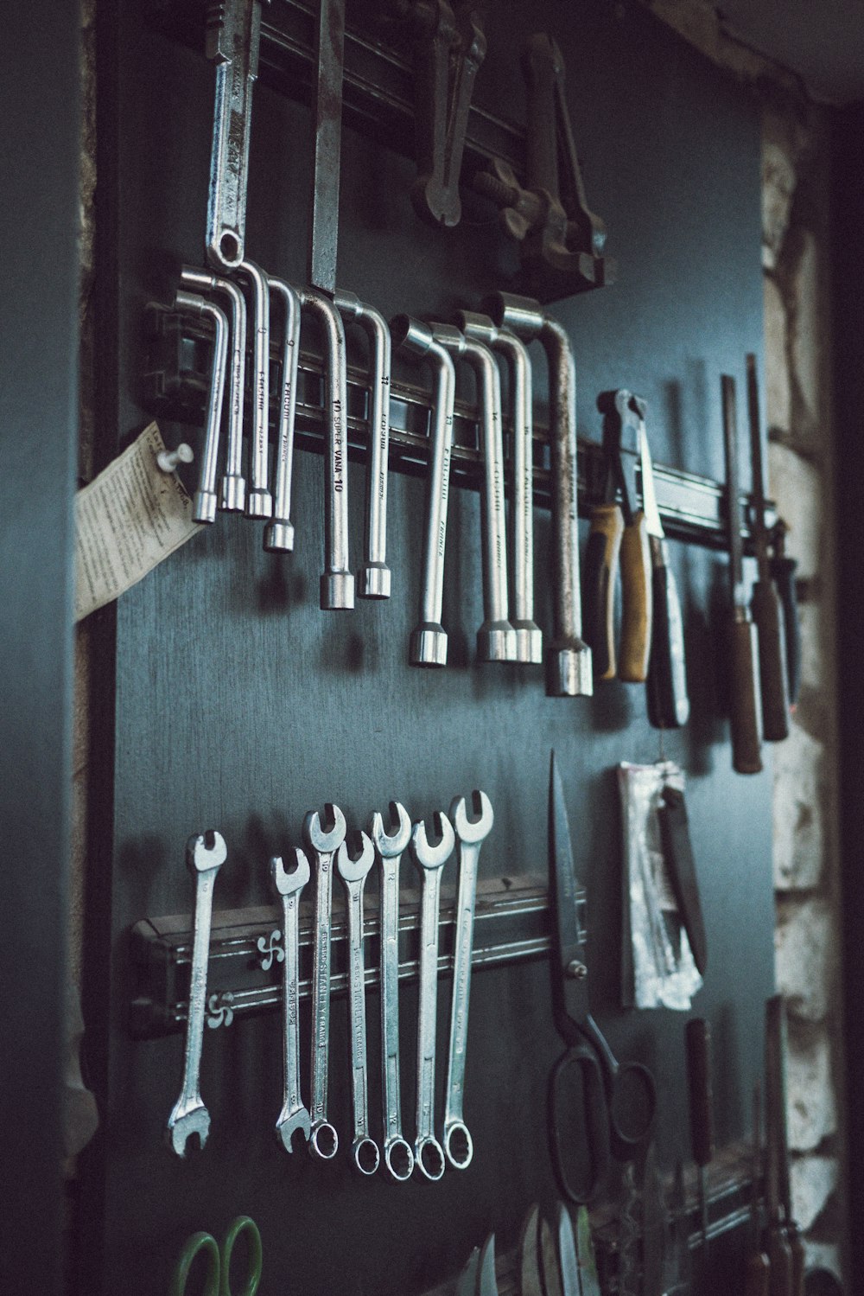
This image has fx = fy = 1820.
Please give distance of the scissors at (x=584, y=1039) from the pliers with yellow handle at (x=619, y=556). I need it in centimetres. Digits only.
27.1

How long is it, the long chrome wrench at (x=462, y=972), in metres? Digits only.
0.191

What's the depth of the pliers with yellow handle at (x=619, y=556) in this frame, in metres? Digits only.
1.036

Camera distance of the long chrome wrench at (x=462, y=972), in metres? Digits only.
0.918

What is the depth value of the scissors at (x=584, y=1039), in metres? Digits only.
0.996

